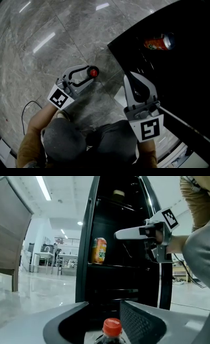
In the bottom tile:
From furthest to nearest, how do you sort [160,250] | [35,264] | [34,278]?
[35,264] → [34,278] → [160,250]

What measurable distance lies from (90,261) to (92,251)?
43 millimetres

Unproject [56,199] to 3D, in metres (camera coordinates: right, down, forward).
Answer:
(-1.882, -2.386, 2.324)

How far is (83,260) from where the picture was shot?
0.270m

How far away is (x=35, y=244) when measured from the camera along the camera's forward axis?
8.529ft

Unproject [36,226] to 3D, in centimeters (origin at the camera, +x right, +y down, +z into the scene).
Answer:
(-337.2, -166.9, 299.9)

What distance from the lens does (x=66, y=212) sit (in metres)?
3.168

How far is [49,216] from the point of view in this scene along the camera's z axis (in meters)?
3.138

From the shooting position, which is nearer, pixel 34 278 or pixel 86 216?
pixel 86 216

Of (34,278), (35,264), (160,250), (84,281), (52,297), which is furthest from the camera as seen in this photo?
(35,264)

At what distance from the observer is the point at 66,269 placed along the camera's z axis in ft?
9.356

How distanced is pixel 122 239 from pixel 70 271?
3039mm

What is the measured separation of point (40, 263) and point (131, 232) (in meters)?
3.882

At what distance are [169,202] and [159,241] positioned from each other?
378.4cm

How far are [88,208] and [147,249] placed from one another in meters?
0.281

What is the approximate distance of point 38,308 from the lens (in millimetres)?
322

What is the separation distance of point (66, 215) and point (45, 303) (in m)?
4.172

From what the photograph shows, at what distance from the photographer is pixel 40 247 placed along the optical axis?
2.770 meters

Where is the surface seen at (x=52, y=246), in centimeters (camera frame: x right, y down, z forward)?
(-241.8, -63.9, 324.0)

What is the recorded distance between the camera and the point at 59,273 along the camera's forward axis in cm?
281.8

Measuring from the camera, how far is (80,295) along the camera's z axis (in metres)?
0.251

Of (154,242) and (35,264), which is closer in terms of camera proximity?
(154,242)
